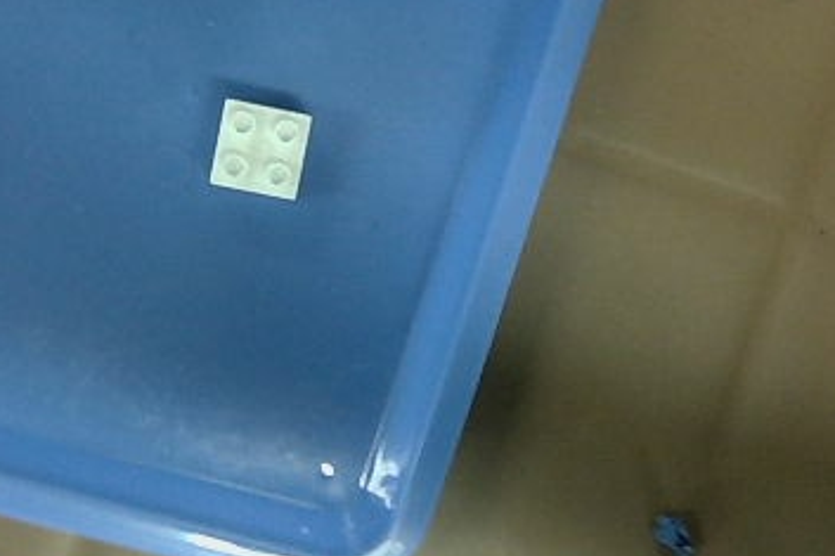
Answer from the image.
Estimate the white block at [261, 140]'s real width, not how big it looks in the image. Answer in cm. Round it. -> I'd put it at 3 cm.
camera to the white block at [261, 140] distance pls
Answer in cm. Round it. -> The depth is 40 cm.
